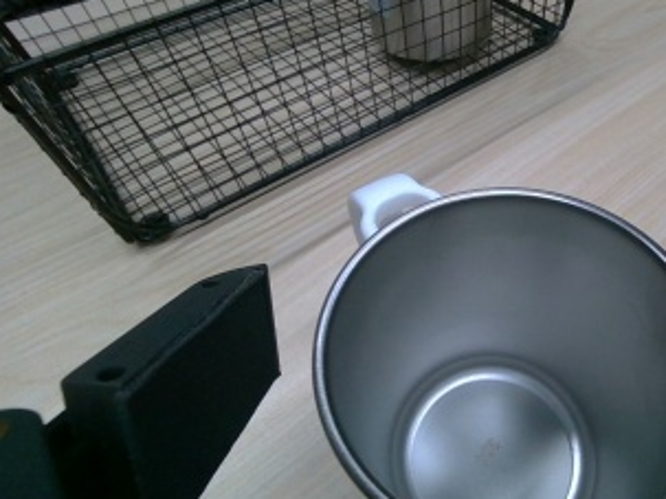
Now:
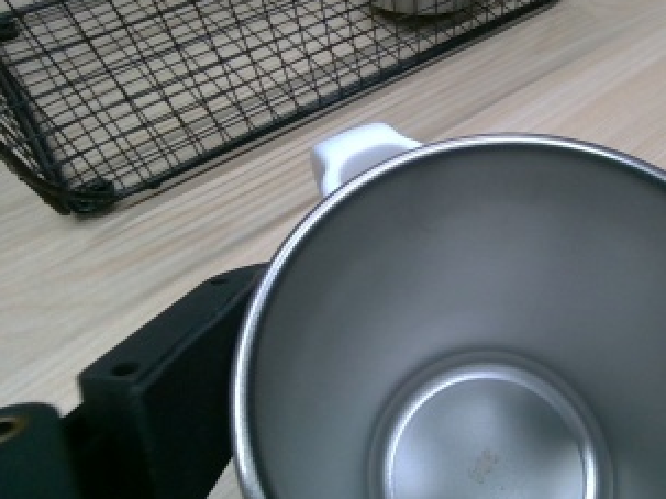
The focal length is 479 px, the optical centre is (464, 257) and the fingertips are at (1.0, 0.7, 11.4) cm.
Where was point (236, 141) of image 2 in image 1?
[272, 177]
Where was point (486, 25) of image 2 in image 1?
[488, 68]
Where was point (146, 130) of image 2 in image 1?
[195, 168]
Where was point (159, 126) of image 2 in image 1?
[207, 163]
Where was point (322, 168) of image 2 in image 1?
[359, 211]
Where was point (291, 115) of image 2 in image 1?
[318, 153]
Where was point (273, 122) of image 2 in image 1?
[303, 159]
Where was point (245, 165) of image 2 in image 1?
[279, 198]
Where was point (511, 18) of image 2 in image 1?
[510, 61]
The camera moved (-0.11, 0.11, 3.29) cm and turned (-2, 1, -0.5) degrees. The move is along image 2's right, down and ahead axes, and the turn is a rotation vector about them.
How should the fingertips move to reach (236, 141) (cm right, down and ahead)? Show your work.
Match in image 1: (272, 177)
Lens distortion: small
Without the rotation = (272, 177) rotated by (2, -1, 0.5) degrees = (262, 157)
Parallax in x = 262 - 236 = 26 px
Pixels from centre = 262 - 464 = -202 px
Depth = (focal length * move right - pixels from centre * move ahead) / parallax = (479 * (-0.11) - (-202) * 3.29) / 26 = (-52.69 - (-664.58)) / 26 = 611.89 / 26 = 23.5 cm
Right of the camera = (x - centre x) * depth / focal length = (236 - 464) * 23.5 / 479 = -11.2 cm
Down from the camera = (y - centre y) * depth / focal length = (141 - 257) * 23.5 / 479 = -5.7 cm
From the fingertips = (right, down, depth) - fingertips = (-11.2, -5.7, 23.5) - (1.0, 0.7, 11.4) = (-12.2, -6.4, 12.1) cm
Between the fingers? no
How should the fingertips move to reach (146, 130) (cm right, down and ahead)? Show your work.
Match in image 1: (195, 168)
Lens distortion: small
Without the rotation = (195, 168) rotated by (2, -1, 0.5) degrees = (183, 147)
Parallax in x = 183 - 146 = 37 px
Pixels from centre = 183 - 464 = -281 px
Depth = (focal length * move right - pixels from centre * move ahead) / parallax = (479 * (-0.11) - (-281) * 3.29) / 37 = (-52.69 - (-924.49)) / 37 = 871.8 / 37 = 23.6 cm
Right of the camera: about -15.9 cm
Down from the camera: about -6.3 cm
From the fingertips = (right, down, depth) - fingertips = (-15.9, -6.3, 23.6) - (1.0, 0.7, 11.4) = (-16.9, -7.0, 12.2) cm
Between the fingers? no
